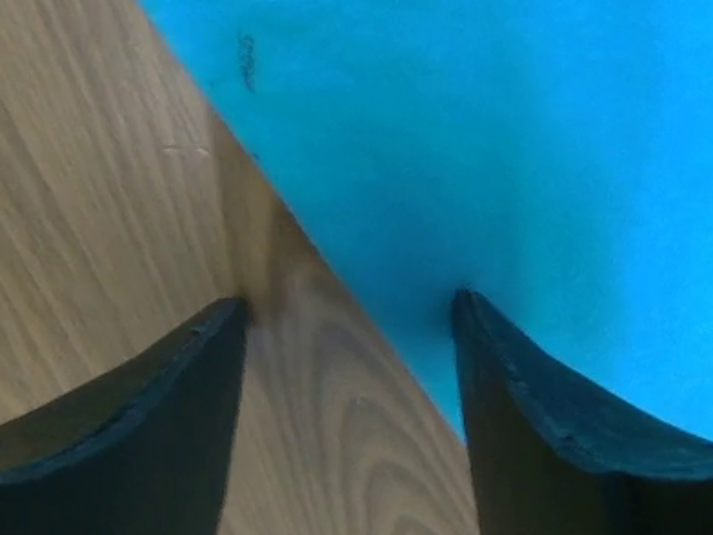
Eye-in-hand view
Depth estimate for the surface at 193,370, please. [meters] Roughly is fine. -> 0.11 meters
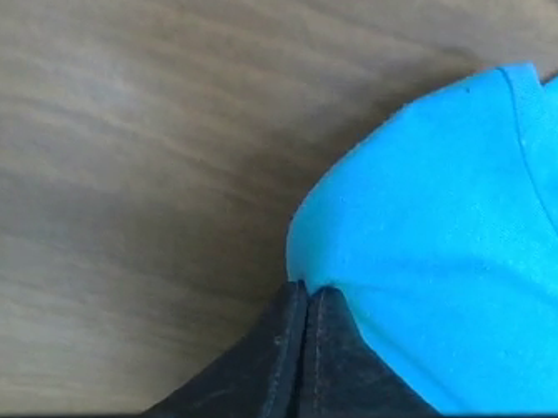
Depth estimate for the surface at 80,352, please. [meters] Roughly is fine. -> 0.18 meters
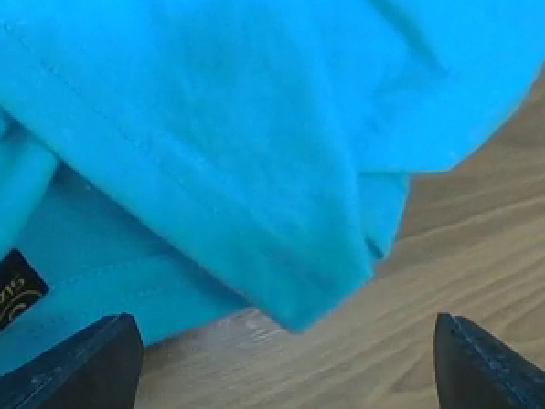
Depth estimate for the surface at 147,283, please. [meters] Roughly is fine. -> 0.17 meters
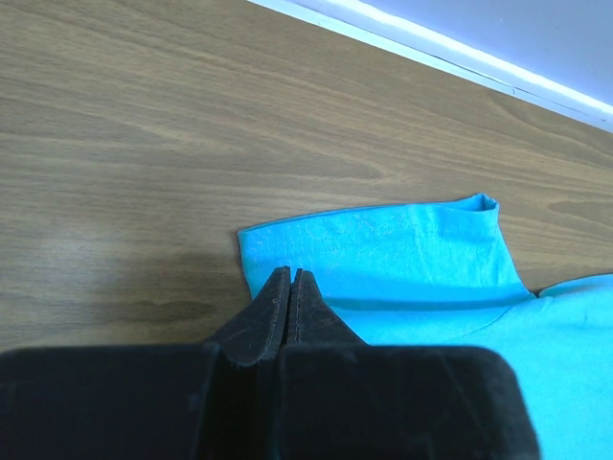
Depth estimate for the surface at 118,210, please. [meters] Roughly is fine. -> 0.16 meters
